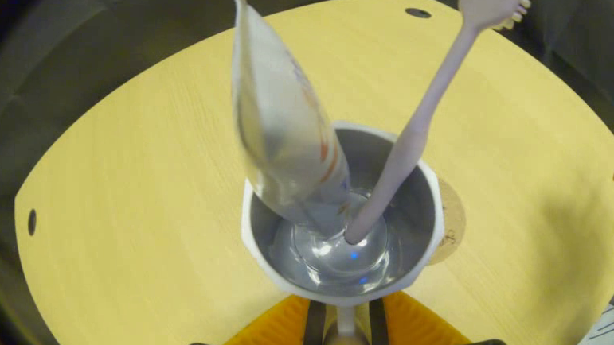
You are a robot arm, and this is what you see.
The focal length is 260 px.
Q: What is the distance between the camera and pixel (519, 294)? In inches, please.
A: ~6.3 in
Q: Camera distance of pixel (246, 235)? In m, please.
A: ~0.086 m
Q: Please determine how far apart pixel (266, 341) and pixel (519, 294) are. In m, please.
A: ~0.255 m
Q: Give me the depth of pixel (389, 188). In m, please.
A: ~0.099 m
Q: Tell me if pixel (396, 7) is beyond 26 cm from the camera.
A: yes
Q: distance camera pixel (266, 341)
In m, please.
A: ~0.080 m
